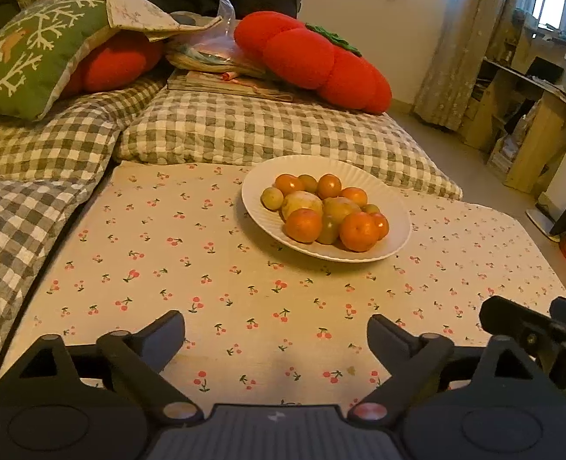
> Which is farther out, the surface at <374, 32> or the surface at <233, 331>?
Of the surface at <374, 32> and the surface at <233, 331>, the more remote from the camera is the surface at <374, 32>.
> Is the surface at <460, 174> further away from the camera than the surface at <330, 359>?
Yes.
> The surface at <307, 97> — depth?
The surface at <307, 97> sits 618 millimeters from the camera.
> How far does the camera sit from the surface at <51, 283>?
Measured from the camera, the surface at <51, 283> is 266 millimeters away.
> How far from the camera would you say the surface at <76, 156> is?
The depth at the surface at <76, 156> is 364 millimeters.
